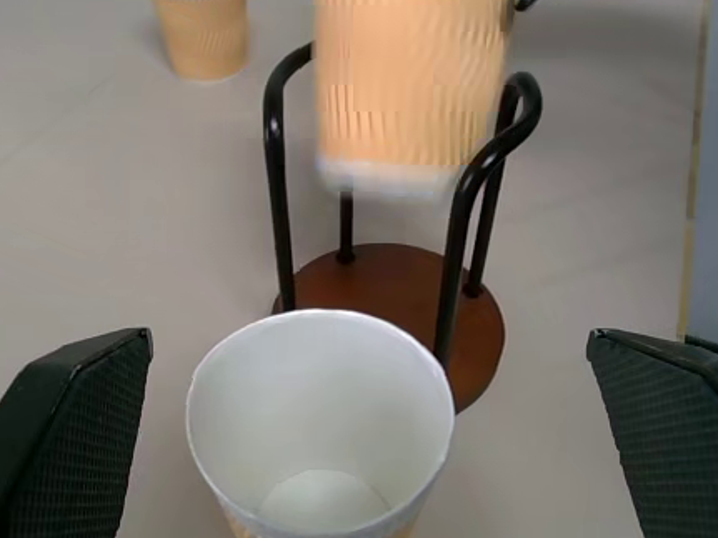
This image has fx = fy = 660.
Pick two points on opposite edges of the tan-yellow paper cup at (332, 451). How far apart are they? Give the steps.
Physical span ≈ 6.7 cm
Opposite edges: (224, 508), (448, 390)
Span in pixels = √((448 − 224)² + (508 − 390)²) = 253 px
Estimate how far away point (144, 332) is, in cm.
10.3
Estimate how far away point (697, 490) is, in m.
0.08
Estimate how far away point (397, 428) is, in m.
0.21
